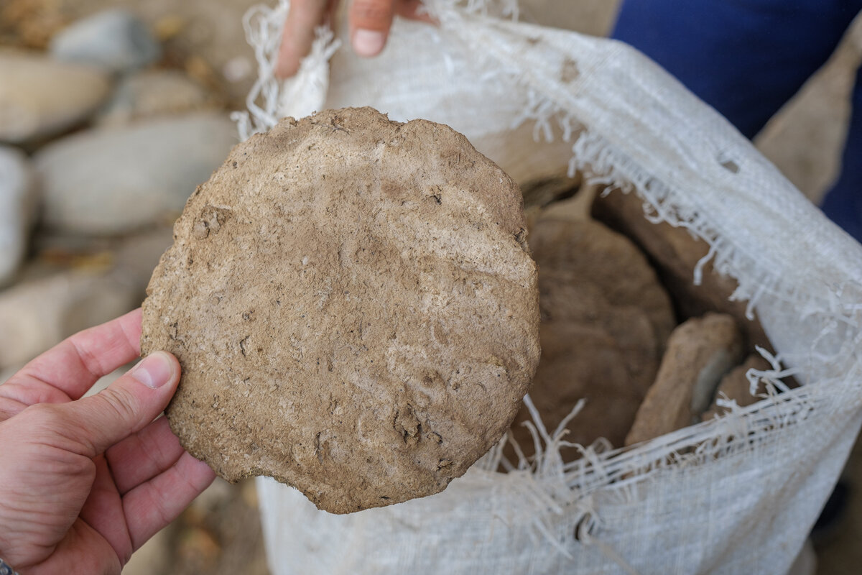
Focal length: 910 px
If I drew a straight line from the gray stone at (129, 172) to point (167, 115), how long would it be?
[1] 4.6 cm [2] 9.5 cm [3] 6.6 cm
2
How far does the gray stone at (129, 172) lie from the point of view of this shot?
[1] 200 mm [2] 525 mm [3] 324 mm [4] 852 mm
4
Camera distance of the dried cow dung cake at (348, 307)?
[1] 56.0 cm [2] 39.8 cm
2
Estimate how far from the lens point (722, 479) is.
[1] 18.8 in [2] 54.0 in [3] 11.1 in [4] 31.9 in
1
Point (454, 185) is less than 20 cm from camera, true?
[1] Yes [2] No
2
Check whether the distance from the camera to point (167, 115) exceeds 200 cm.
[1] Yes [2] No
2
